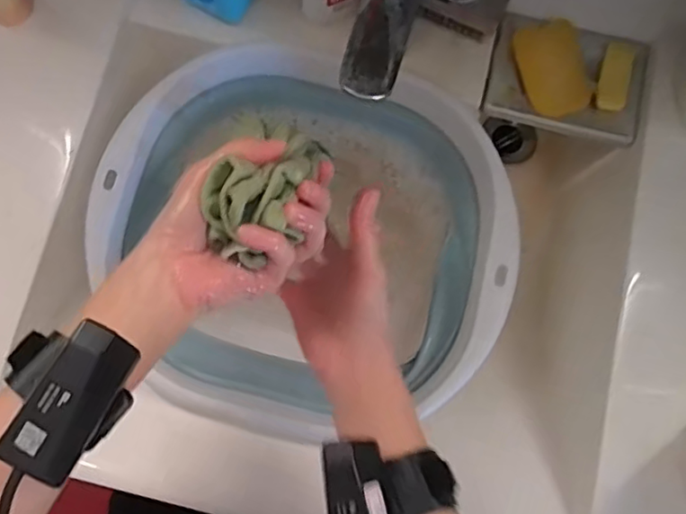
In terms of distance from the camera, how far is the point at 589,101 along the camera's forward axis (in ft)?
1.808

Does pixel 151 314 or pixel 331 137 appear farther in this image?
pixel 331 137

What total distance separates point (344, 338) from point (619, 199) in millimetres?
307

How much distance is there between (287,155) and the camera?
1.133ft

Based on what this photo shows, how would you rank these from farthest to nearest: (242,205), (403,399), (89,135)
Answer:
(89,135)
(403,399)
(242,205)

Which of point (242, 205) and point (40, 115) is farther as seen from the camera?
point (40, 115)

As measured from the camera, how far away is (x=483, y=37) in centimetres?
55.6

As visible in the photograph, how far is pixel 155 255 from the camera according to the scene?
0.322 metres

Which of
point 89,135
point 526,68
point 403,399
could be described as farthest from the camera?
point 526,68

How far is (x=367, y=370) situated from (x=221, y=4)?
34.8 centimetres

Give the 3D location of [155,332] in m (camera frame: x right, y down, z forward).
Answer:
(-0.102, 0.041, 0.318)

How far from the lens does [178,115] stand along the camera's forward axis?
1.766ft

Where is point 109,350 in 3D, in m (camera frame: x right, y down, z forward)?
(-0.105, 0.042, 0.262)

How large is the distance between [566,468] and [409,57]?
0.377 metres

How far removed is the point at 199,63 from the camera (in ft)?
1.742

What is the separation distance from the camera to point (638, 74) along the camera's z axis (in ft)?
1.847

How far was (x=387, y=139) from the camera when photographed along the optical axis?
590mm

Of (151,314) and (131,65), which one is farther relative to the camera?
(131,65)

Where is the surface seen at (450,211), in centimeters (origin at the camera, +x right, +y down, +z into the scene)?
(10.2, -4.3, 57.9)

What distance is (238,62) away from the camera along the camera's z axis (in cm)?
54.5

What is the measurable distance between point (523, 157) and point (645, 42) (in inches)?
7.05

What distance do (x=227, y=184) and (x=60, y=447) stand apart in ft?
0.499

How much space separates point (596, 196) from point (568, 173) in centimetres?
9.5
